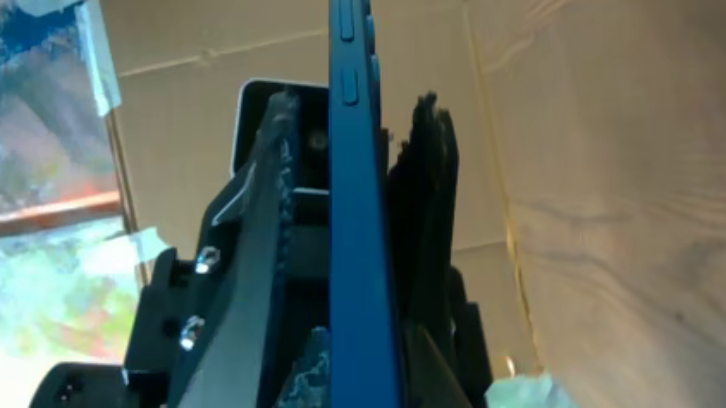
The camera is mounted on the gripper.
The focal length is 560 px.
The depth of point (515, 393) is 90 cm.
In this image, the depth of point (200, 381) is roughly 12 cm.
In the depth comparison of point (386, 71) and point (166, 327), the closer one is point (166, 327).
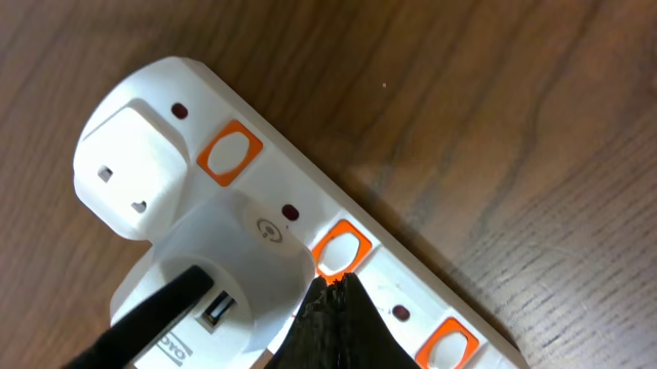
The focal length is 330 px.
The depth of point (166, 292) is 8 cm.
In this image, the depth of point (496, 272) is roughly 13 cm.
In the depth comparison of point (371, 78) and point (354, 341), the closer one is point (354, 341).
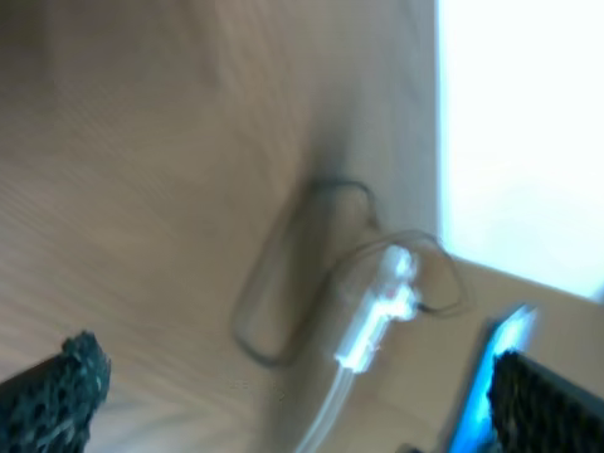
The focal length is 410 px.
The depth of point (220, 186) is 28 cm.
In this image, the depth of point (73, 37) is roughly 17 cm.
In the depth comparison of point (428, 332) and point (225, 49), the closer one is point (225, 49).
